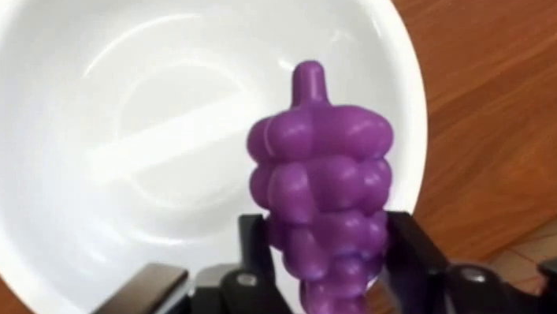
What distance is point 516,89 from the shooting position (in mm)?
367

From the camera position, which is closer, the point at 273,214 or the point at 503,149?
the point at 273,214

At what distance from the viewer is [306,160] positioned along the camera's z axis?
15.9cm

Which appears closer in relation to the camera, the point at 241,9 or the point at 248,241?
the point at 248,241

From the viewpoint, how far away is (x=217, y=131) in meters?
0.32

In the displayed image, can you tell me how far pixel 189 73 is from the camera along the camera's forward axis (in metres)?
0.32

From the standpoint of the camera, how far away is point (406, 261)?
0.15 m

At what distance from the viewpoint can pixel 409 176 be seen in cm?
26.0

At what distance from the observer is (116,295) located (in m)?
0.12

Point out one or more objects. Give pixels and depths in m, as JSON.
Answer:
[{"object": "bowl", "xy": [42, 140], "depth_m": 0.278}]

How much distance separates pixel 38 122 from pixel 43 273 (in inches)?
3.01

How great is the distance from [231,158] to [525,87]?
0.615 feet

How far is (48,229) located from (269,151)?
0.15 m

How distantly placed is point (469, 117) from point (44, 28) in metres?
0.25

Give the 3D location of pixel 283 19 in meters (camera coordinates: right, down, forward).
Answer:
(0.002, -0.069, 0.296)

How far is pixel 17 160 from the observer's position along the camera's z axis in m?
0.26

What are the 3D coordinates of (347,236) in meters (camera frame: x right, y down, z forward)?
(0.018, 0.021, 0.153)

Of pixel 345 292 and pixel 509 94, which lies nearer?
pixel 345 292
